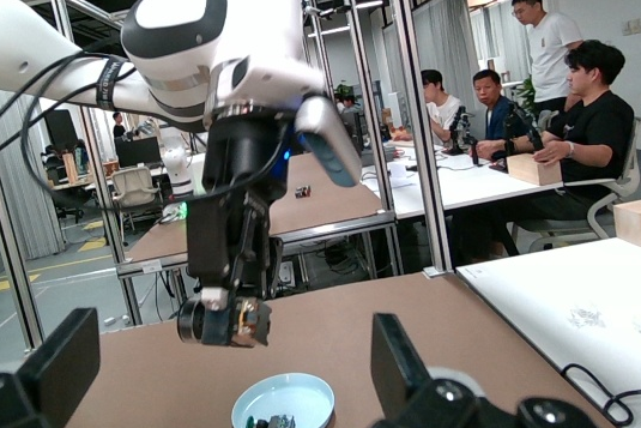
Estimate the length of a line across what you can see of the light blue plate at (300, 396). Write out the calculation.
Actual size ≈ 17.9 cm
Edge pixels: (234, 405), (333, 405)
Apparent size = 333 - 234 = 99 px
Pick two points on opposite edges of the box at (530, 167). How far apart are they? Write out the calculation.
Actual size ≈ 25.2 cm
Edge pixels: (507, 161), (561, 177)
Apparent size = sqrt((561 - 507)^2 + (177 - 161)^2) = 56 px
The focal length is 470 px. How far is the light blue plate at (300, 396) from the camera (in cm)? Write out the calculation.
Distance = focal length * actual size / apparent size = 470 * 17.9 / 99 = 85.0 cm
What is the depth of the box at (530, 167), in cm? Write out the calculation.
Distance = focal length * actual size / apparent size = 470 * 25.2 / 56 = 211.5 cm
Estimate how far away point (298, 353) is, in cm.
100.9
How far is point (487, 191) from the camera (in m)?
2.013
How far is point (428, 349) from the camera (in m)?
0.935
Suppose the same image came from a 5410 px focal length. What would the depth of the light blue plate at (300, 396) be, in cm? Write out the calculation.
Distance = focal length * actual size / apparent size = 5410 * 17.9 / 99 = 978.2 cm
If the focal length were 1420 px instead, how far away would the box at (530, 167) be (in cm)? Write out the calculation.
Distance = focal length * actual size / apparent size = 1420 * 25.2 / 56 = 639.0 cm
